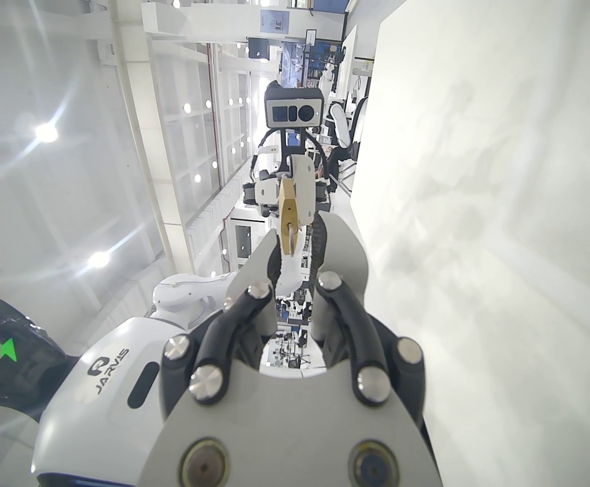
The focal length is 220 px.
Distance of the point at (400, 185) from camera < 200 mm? no
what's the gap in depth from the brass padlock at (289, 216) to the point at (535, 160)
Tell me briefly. 28 mm, approximately.
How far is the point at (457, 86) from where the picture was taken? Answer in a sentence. That's 290 mm.
